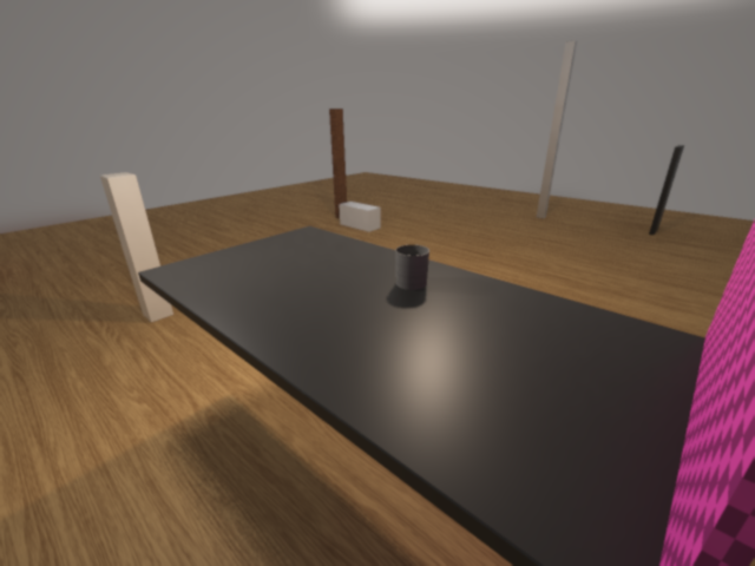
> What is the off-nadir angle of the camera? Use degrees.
65
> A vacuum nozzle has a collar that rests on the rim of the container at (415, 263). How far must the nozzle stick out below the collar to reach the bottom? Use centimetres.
8.1
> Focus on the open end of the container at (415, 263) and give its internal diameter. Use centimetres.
7.6
